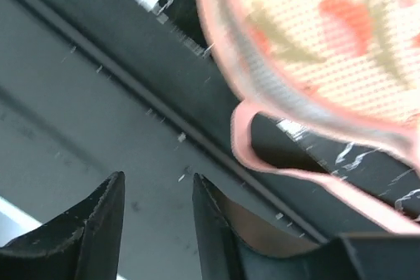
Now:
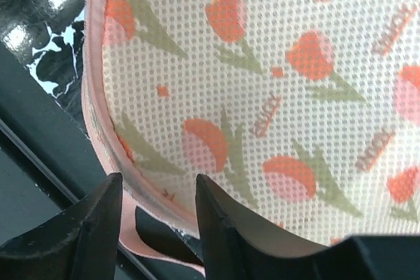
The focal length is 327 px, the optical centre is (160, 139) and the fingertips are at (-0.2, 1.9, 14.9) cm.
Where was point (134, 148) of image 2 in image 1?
[271, 39]
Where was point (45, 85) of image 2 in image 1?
[148, 1]
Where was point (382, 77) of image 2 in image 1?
out of view
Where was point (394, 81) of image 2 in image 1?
out of view
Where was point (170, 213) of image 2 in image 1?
[310, 107]
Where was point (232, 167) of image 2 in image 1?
[379, 46]
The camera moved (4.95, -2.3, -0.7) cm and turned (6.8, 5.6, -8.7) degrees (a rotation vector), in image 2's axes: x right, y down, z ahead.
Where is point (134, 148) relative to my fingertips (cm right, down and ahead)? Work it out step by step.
In image 1: (271, 39)
Lens distortion: small
With the camera's turn undone = (271, 39) rotated by (-6.8, -5.6, 8.7) degrees = (244, 97)
Disparity in x = 244 - 134 = 110 px
Pixels from centre = 244 - 160 = 84 px
Depth = (focal length * move right - pixels from centre * move ahead) / disparity = (327 * 4.95 - 84 * (-0.7)) / 110 = (1618.65 - (-58.8)) / 110 = 1677.45 / 110 = 15.2 cm
Right of the camera = (x - centre x) * depth / focal length = (134 - 160) * 15.2 / 327 = -1.2 cm
Down from the camera = (y - centre y) * depth / focal length = (148 - 139) * 15.2 / 327 = 0.4 cm
From the fingertips = (right, down, depth) - fingertips = (-1.2, 0.4, 15.2) - (-0.2, 1.9, 14.9) = (-1.0, -1.5, 0.3) cm
Between the fingers? maybe
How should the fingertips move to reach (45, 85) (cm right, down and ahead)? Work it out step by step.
In image 1: (148, 1)
Lens distortion: small
With the camera's turn undone = (148, 1) rotated by (-6.8, -5.6, 8.7) degrees = (135, 41)
Disparity in x = 135 - 45 = 90 px
Pixels from centre = 135 - 160 = -25 px
Depth = (focal length * move right - pixels from centre * move ahead) / disparity = (327 * 4.95 - (-25) * (-0.7)) / 90 = (1618.65 - 17.5) / 90 = 1601.15 / 90 = 17.8 cm
Right of the camera = (x - centre x) * depth / focal length = (45 - 160) * 17.8 / 327 = -6.3 cm
Down from the camera = (y - centre y) * depth / focal length = (85 - 139) * 17.8 / 327 = -2.9 cm
From the fingertips = (right, down, depth) - fingertips = (-6.3, -2.9, 17.8) - (-0.2, 1.9, 14.9) = (-6.1, -4.8, 2.9) cm
Between the fingers? no
